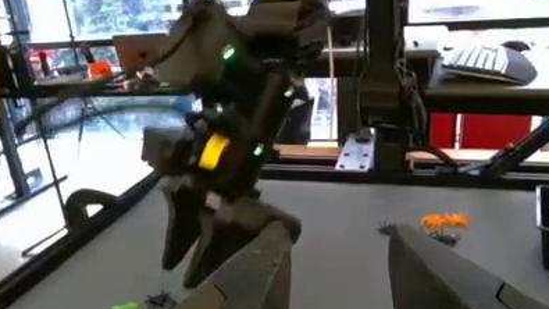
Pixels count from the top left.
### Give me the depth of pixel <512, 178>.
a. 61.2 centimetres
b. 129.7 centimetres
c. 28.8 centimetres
a

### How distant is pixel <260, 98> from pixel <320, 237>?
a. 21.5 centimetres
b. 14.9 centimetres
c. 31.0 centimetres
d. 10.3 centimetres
a

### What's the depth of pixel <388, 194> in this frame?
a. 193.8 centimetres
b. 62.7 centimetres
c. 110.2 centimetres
b

